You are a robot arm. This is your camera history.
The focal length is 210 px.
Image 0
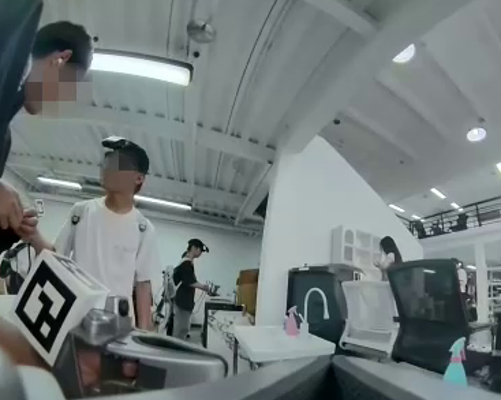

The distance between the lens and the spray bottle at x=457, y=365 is 0.24 metres.
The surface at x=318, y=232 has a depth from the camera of 2.98 metres.
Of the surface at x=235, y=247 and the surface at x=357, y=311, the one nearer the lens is the surface at x=357, y=311.
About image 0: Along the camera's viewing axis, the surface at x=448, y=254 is 3.70 metres out.
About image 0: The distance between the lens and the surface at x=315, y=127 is 1.98 metres.
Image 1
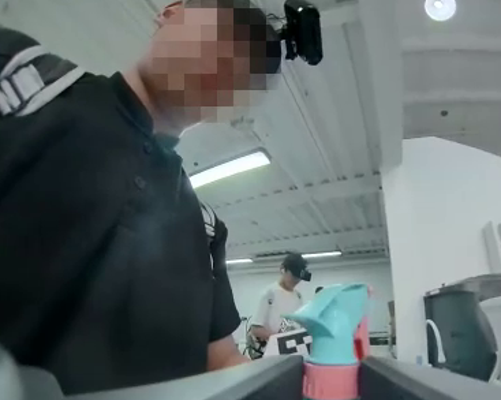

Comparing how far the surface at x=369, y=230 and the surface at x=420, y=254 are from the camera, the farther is the surface at x=369, y=230.
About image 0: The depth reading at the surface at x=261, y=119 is 2.47 metres.
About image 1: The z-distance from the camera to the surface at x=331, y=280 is 4.22 metres.
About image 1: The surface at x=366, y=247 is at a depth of 3.95 metres.
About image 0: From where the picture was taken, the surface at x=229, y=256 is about 4.53 metres away.
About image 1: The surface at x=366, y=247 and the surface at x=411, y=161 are 2.30 metres apart.
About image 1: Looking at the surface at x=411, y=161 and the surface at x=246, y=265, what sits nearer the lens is the surface at x=411, y=161.
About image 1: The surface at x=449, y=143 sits 2.21 metres from the camera.
